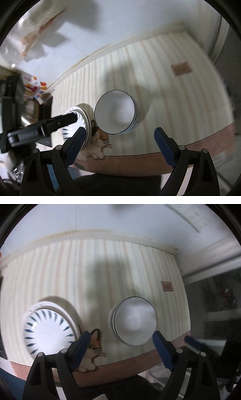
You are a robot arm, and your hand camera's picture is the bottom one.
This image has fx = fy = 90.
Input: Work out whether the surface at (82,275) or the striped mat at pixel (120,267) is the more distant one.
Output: the striped mat at pixel (120,267)
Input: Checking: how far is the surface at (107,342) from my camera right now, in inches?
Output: ~11 in
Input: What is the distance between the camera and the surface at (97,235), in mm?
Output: ~278 mm
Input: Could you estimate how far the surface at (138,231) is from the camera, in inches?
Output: ~12 in
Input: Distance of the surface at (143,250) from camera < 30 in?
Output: yes
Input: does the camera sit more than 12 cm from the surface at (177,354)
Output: no
